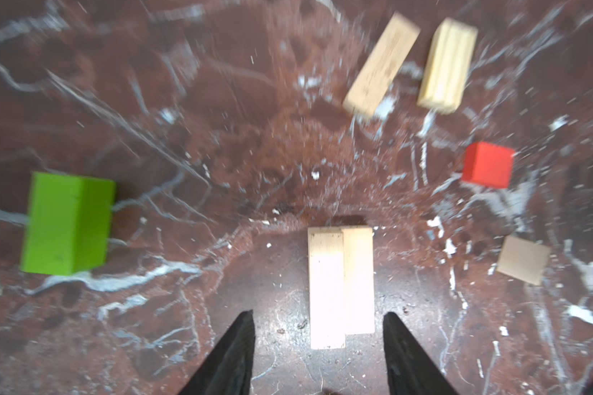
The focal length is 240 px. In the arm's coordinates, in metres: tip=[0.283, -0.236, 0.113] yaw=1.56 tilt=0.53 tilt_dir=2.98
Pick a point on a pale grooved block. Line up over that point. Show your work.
Pale grooved block: at (453, 41)
Where the gripper would land: (310, 275)
Gap right in the picture ≈ 0.117 m
Gap up in the picture ≈ 0.166 m
Picture right, in the arm's axes = (cos(yaw), sin(yaw)) = (cos(1.56), sin(1.56)) = (0.011, 1.000)
Picture up, in the arm's axes = (-sin(yaw), cos(yaw)) = (-1.000, 0.011)
Move = gap right × picture right + gap up × picture up = 0.117 × (0.011, 1.000) + 0.166 × (-1.000, 0.011) = (-0.165, 0.119) m
Goal = tip + move = (0.283, -0.236) + (-0.165, 0.119) = (0.118, -0.117) m
Length of the move = √((-0.165)² + 0.119²) = 0.203 m
Lined up before the move (within 0.02 m)? 0.203 ≥ 0.02, so no
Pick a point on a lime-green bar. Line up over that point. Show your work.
Lime-green bar: at (69, 209)
Where the gripper would land: (310, 275)
Gap right in the picture ≈ -0.157 m
Gap up in the picture ≈ 0.043 m
Picture right, in the arm's axes = (cos(yaw), sin(yaw)) = (cos(1.56), sin(1.56)) = (0.011, 1.000)
Picture up, in the arm's axes = (-sin(yaw), cos(yaw)) = (-1.000, 0.011)
Move = gap right × picture right + gap up × picture up = -0.157 × (0.011, 1.000) + 0.043 × (-1.000, 0.011) = (-0.045, -0.157) m
Goal = tip + move = (0.283, -0.236) + (-0.045, -0.157) = (0.238, -0.393) m
Length of the move = √((-0.045)² + (-0.157)²) = 0.163 m
Lined up before the move (within 0.02 m)? 0.163 ≥ 0.02, so no
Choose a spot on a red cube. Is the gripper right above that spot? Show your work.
Red cube: at (487, 158)
Where the gripper would land: (310, 275)
Gap right in the picture ≈ 0.142 m
Gap up in the picture ≈ 0.079 m
Picture right, in the arm's axes = (cos(yaw), sin(yaw)) = (cos(1.56), sin(1.56)) = (0.011, 1.000)
Picture up, in the arm's axes = (-sin(yaw), cos(yaw)) = (-1.000, 0.011)
Move = gap right × picture right + gap up × picture up = 0.142 × (0.011, 1.000) + 0.079 × (-1.000, 0.011) = (-0.077, 0.143) m
Goal = tip + move = (0.283, -0.236) + (-0.077, 0.143) = (0.206, -0.093) m
Length of the move = √((-0.077)² + 0.143²) = 0.162 m
Lined up (within 0.02 m)? 0.162 ≥ 0.02, so no
